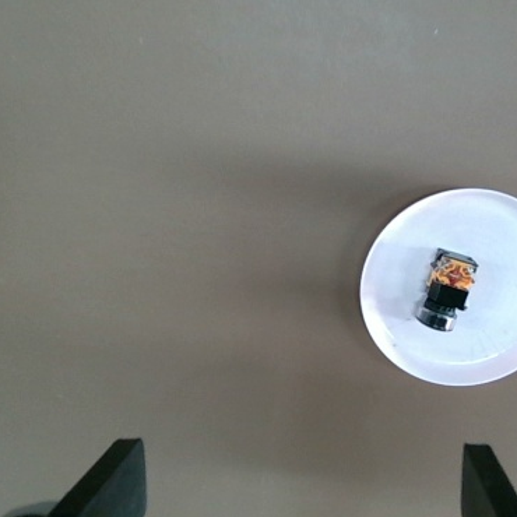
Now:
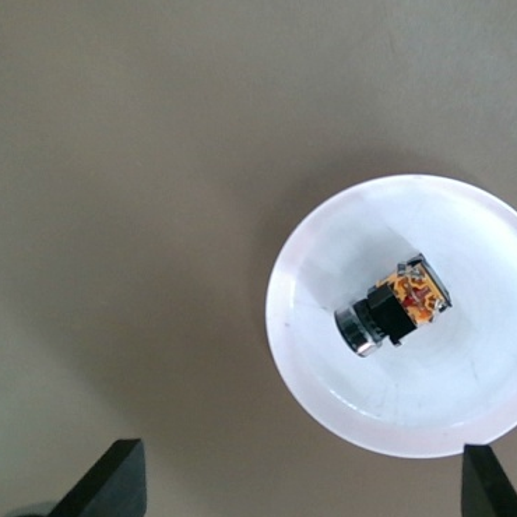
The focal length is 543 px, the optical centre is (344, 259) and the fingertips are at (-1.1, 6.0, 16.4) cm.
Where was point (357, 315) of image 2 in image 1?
[430, 310]
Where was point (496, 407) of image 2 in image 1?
out of view
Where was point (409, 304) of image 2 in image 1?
[454, 282]
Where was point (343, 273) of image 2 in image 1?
[403, 292]
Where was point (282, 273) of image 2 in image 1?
[370, 317]
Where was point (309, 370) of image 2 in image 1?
[426, 361]
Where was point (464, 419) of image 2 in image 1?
out of view
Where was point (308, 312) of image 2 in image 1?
[400, 328]
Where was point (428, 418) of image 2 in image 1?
out of view
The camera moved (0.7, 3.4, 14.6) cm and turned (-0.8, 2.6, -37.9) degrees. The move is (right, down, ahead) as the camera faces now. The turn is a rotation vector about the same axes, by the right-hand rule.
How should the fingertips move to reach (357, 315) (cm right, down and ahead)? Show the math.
Same point in image 1: (430, 310)
Lens distortion: small
Corrected for the turn = (430, 310) rotated by (0.8, -2.6, 37.9) degrees = (360, 337)
Shift in y = 337 - 315 = 22 px
Pixels from centre = 337 - 259 = 78 px
Depth = (focal length × move down - pixels from centre × move ahead) / shift = (543 × 3.4 - 78 × 14.6) / 22 = (1846.2 - 1138.8) / 22 = 707.4 / 22 = 32.2 cm
Right of the camera = (x - centre x) × depth / focal length = (357 - 344) × 32.2 / 543 = 0.8 cm
Down from the camera = (y - centre y) × depth / focal length = (315 - 259) × 32.2 / 543 = 3.3 cm
Offset = (right, down, depth) - fingertips = (0.8, 3.3, 32.2) - (-1.1, 6.0, 16.4) = (1.9, -2.7, 15.8) cm
Between the fingers? no
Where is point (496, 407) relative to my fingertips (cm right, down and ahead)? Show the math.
Same point in image 1: out of view, so can't triangulate
Depth ≈ 34.7 cm
Right of the camera = (x - centre x) × depth / focal length = (496 - 344) × 34.7 / 543 = 9.7 cm
Down from the camera = (y - centre y) × depth / focal length = (407 - 259) × 34.7 / 543 = 9.5 cm
Offset = (right, down, depth) - fingertips = (9.7, 9.5, 34.7) - (-1.1, 6.0, 16.4) = (10.8, 3.5, 18.3) cm
Between the fingers? no
